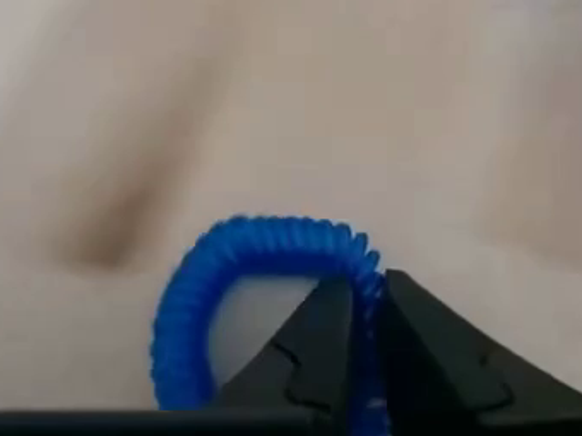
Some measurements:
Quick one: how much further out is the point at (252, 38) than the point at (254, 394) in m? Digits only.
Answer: 0.04
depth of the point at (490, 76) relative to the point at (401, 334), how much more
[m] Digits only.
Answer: 0.02
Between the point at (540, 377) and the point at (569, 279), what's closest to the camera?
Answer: point at (540, 377)
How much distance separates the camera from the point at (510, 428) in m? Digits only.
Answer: 0.05
